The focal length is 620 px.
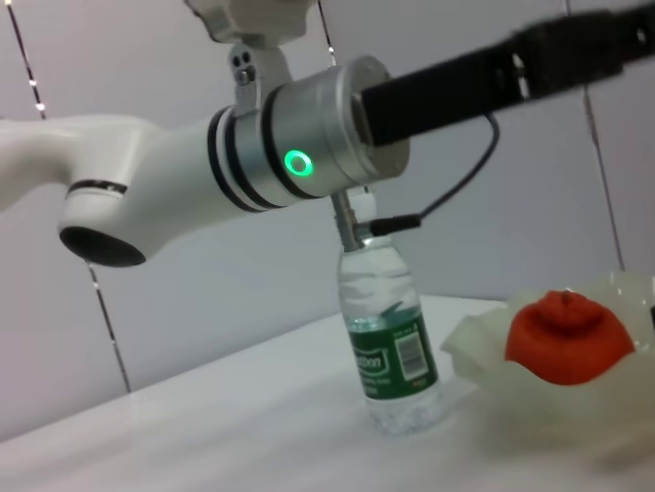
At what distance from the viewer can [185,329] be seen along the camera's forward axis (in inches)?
33.12

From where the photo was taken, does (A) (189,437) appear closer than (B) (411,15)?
Yes

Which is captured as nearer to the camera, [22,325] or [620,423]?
[620,423]

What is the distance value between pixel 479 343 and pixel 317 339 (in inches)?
13.80

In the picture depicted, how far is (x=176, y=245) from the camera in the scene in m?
0.836

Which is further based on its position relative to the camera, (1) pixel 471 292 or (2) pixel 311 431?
(1) pixel 471 292

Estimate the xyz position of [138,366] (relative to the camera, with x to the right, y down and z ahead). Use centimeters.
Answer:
(-25.6, 15.6, 81.7)

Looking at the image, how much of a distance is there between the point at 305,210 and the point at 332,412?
0.413 m

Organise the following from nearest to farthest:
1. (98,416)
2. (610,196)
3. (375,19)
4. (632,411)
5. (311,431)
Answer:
(632,411) → (311,431) → (610,196) → (98,416) → (375,19)

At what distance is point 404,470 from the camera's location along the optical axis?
1.359ft

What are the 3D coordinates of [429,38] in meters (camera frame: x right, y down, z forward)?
(0.113, -0.248, 0.740)

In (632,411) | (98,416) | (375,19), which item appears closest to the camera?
(632,411)

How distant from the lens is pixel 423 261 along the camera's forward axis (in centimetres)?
87.8

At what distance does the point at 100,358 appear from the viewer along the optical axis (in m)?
0.795

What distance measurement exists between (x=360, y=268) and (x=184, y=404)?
33.1 cm

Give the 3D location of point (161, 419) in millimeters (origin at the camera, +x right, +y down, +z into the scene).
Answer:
(-182, 181, 655)

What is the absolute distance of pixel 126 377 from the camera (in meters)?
0.811

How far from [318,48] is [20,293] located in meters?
0.522

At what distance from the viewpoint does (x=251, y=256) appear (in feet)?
2.879

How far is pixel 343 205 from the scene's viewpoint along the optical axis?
441 mm

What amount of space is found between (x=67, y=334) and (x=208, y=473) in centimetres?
37.6

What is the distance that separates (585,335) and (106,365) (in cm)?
59.7

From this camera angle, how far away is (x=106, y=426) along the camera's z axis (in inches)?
26.67
